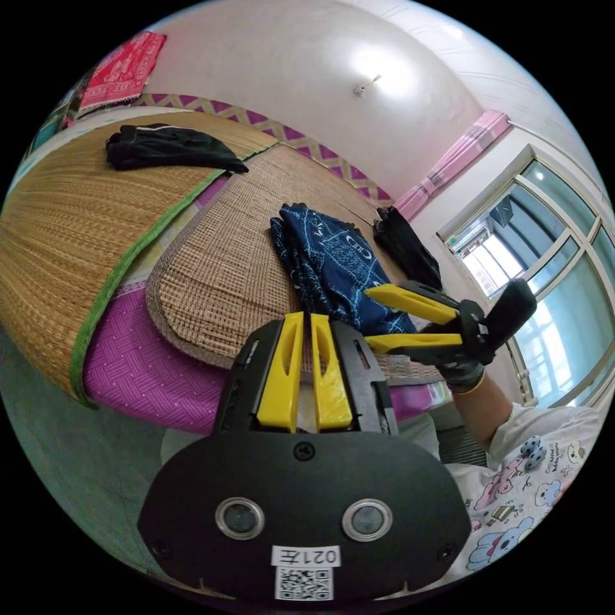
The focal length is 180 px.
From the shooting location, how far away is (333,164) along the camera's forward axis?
4.694 feet

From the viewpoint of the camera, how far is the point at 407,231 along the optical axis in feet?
1.924

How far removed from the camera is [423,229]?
56.74 inches

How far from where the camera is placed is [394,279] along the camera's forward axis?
0.560 m

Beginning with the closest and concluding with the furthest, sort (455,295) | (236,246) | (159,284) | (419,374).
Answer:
1. (159,284)
2. (236,246)
3. (419,374)
4. (455,295)

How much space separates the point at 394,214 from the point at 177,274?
2.299 feet

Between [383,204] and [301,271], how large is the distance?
81.95 inches

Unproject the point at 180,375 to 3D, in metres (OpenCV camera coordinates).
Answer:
(-0.117, 0.057, 0.134)

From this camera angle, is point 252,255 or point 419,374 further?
point 419,374

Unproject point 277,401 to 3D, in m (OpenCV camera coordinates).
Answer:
(-0.013, 0.036, 0.067)

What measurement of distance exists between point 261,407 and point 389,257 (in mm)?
717

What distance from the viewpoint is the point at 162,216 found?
0.173 m

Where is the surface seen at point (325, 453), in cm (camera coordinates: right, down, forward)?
(0.5, 4.3, 4.5)

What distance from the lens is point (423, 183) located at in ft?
4.322

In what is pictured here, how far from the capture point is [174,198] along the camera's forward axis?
20.0 centimetres

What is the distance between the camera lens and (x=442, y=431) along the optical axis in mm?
863

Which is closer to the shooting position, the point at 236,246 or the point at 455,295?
the point at 236,246

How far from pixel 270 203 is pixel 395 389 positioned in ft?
1.512

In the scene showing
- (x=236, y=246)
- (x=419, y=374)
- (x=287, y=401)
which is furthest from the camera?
(x=419, y=374)

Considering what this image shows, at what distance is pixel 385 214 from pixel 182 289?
2.397 feet

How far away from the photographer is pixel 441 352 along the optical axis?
142 millimetres

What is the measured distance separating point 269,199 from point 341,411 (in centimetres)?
44.6

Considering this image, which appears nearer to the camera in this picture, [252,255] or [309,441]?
[309,441]
